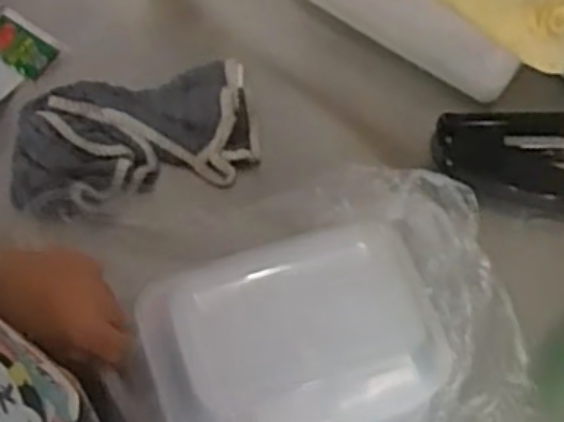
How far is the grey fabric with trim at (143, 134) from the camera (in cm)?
66.5
